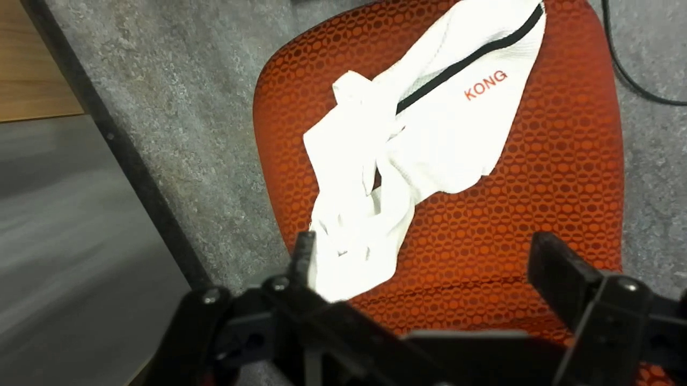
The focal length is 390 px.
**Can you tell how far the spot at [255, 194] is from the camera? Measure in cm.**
117.0

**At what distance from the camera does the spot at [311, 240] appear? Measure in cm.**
14.3

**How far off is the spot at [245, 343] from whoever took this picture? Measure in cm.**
11.3

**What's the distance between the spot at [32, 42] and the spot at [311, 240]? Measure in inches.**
47.6

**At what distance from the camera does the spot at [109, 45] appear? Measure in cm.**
110.5

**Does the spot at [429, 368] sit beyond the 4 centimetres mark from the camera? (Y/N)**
Y

